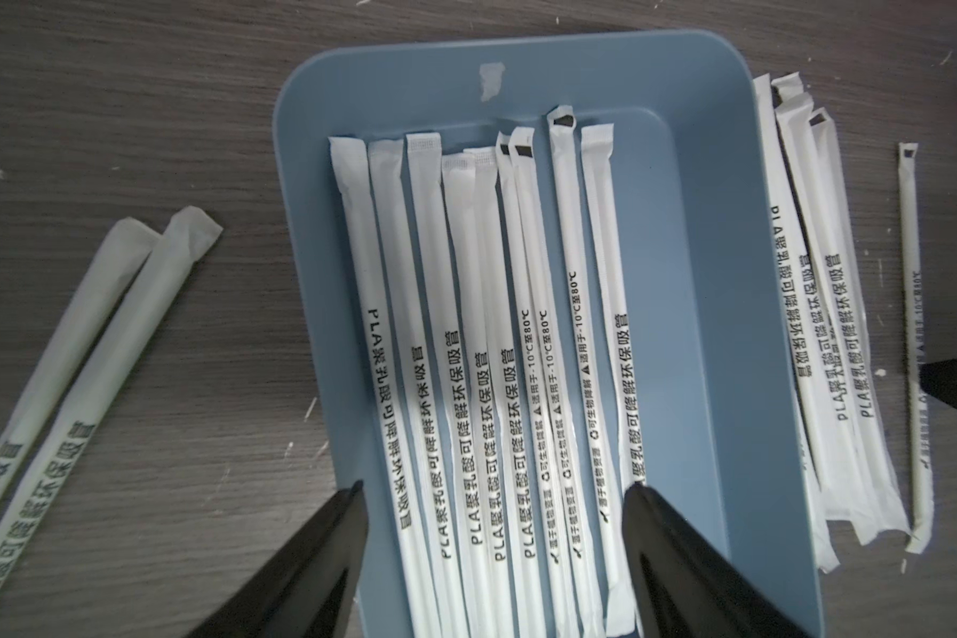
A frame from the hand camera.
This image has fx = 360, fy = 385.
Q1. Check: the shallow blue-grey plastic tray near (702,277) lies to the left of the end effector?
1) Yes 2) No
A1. 2

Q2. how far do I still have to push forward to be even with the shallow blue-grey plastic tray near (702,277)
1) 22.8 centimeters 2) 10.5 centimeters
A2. 2

